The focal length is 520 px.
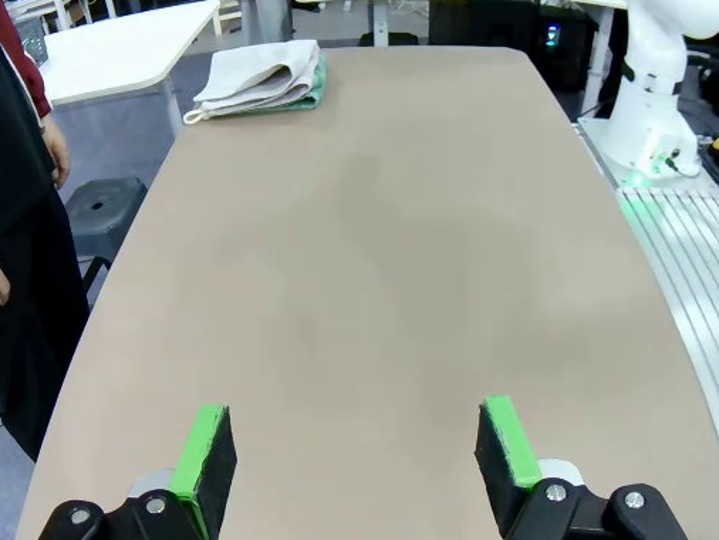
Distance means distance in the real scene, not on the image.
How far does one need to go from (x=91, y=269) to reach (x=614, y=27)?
2.439 m

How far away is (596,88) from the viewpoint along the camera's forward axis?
6.512 feet

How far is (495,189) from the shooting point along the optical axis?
1.988 ft

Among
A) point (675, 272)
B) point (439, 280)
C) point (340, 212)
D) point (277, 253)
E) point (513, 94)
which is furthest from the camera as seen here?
point (513, 94)

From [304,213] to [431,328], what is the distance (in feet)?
0.697

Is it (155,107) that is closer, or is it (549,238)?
(549,238)

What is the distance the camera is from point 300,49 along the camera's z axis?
80.2 centimetres

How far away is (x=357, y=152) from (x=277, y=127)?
5.64 inches

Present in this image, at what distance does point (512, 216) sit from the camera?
569 millimetres

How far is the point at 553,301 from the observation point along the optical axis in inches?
18.84

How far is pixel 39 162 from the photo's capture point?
0.653 m

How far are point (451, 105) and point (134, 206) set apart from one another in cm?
103.0

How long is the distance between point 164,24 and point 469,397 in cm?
126.7

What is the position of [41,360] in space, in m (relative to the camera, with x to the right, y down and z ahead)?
(-0.539, 0.151, 0.752)

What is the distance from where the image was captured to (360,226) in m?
0.566

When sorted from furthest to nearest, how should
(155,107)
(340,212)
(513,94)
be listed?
(155,107), (513,94), (340,212)

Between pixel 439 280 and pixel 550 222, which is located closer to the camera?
pixel 439 280

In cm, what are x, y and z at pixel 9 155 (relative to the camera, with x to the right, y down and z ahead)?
(-48.2, -16.0, 58.6)

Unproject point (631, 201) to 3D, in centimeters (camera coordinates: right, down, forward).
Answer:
(47.2, -12.1, 80.6)

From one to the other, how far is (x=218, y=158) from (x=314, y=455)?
45.3cm

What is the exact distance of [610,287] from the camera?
1.602 ft

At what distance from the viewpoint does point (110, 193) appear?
4.740ft

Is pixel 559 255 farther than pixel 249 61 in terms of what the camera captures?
No
